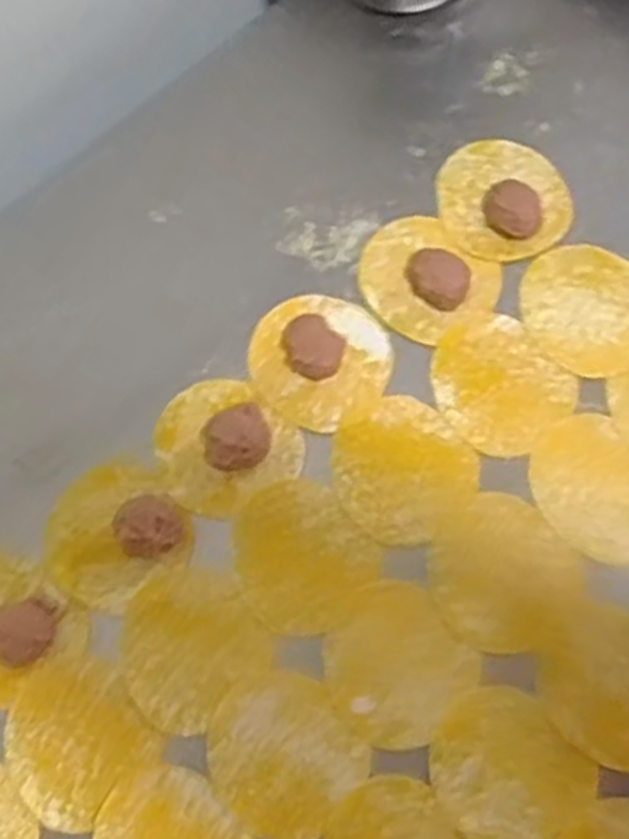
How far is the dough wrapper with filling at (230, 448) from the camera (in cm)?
56.6
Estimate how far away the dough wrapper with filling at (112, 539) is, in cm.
54.9
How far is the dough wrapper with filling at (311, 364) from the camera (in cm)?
58.0
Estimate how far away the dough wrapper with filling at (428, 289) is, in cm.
59.0
